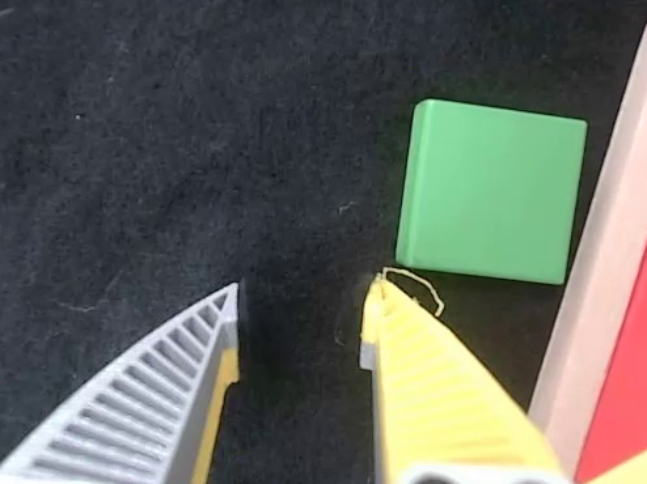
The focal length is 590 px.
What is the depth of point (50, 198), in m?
0.126
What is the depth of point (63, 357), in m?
0.127
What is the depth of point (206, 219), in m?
0.128
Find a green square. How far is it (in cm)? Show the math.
Location: (491, 191)
Endpoints: (404, 181), (575, 203)
Size in the image = √((575 - 404)² + (203 - 181)²) = 172 px
True size ≈ 3.5 cm
Distance from the camera = focal length · true size / size in the image = 590 · 3.5 / 172 = 12.0 cm
